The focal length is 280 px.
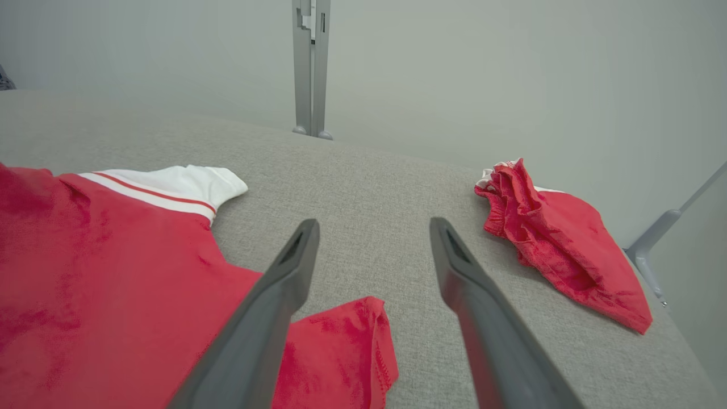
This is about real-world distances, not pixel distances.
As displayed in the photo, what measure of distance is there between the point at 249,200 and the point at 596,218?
40.4 centimetres

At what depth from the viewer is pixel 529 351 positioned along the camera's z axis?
0.195ft

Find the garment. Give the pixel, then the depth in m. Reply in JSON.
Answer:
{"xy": [102, 266], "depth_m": 0.182}

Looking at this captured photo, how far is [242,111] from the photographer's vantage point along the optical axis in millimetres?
745

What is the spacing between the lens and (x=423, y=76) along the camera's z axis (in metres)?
0.615

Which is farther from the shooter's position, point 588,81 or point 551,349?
point 588,81

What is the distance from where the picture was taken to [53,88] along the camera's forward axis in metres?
0.802

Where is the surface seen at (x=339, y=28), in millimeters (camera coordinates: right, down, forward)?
(-48, -369, 589)

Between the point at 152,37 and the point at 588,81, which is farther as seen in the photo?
the point at 152,37

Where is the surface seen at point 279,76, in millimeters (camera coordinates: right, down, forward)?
(-199, -303, 671)

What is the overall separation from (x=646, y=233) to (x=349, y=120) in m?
0.877

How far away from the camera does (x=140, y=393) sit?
0.452 feet

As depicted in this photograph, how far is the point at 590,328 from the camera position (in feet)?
0.767

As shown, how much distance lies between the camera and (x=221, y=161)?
1.094 ft

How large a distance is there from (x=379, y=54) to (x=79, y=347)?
0.640 meters

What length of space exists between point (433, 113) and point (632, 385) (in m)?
0.579

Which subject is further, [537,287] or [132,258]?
[537,287]

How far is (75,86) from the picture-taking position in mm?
785
